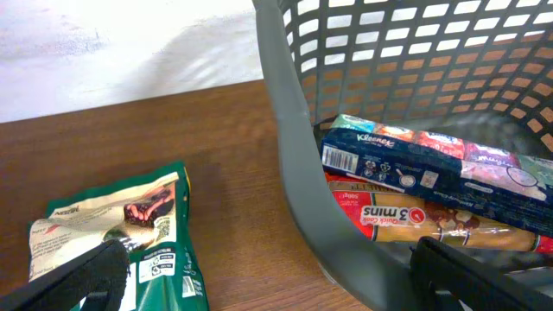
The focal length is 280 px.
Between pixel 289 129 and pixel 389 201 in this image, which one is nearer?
pixel 289 129

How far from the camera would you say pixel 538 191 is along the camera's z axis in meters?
0.285

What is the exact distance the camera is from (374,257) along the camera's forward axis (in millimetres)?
99

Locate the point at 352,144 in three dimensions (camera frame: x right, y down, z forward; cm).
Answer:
(9.1, -1.4, 34.2)

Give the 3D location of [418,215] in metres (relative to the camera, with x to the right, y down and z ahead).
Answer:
(0.166, 0.070, 0.328)

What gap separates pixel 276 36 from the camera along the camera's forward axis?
0.566ft

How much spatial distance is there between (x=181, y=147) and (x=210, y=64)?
0.162m

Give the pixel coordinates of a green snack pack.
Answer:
(129, 233)

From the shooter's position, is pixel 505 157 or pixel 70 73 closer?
pixel 505 157

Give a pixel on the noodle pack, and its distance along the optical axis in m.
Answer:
(405, 215), 0.329 m

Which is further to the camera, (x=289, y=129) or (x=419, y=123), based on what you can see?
(x=419, y=123)

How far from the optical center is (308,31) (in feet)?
1.021

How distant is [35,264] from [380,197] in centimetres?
39.3

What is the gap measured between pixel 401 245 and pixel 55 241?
1.302 ft

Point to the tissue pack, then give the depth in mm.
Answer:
(432,163), 312 mm

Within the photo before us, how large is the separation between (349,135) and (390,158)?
0.184ft

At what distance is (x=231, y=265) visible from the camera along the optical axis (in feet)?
1.201

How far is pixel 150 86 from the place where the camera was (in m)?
0.524

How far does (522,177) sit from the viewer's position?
0.968 feet

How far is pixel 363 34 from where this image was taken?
32.2cm
